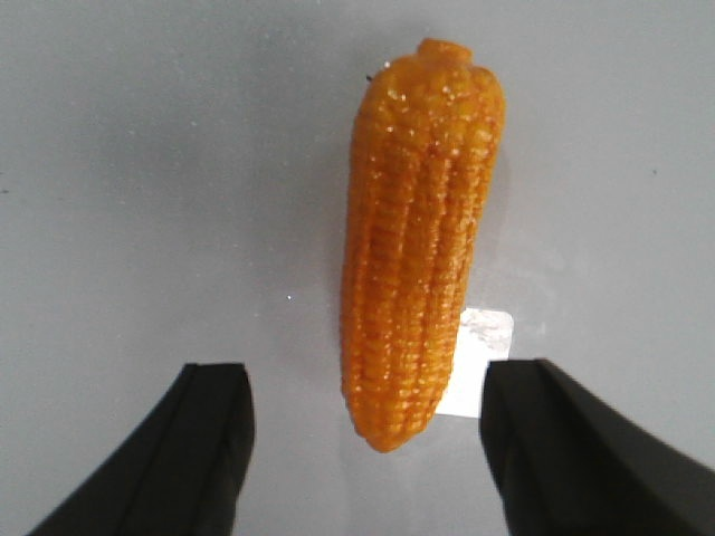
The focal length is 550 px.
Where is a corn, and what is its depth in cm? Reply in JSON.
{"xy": [428, 125], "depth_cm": 15.6}
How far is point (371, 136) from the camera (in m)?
0.162
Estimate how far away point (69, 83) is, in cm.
19.9
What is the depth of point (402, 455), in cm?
22.0
